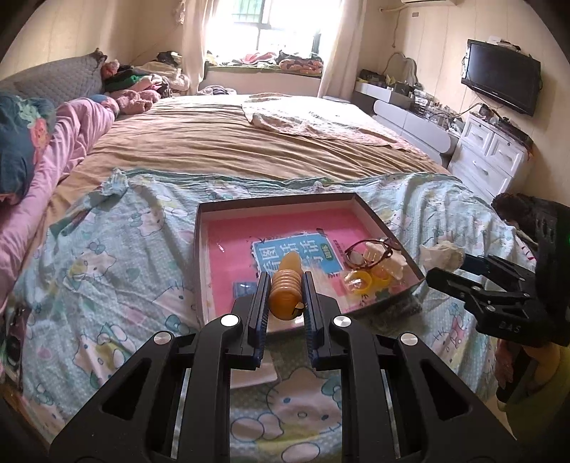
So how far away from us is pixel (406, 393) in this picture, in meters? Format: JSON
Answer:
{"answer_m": 0.04}
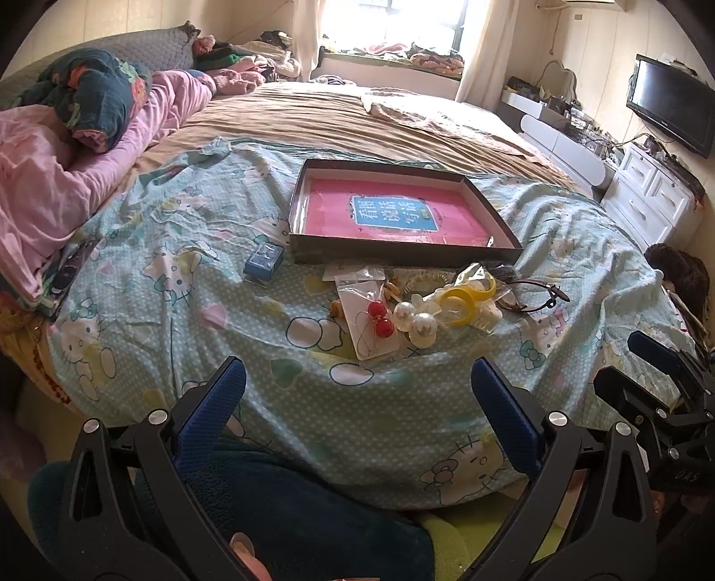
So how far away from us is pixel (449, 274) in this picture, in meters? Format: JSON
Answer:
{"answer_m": 0.29}
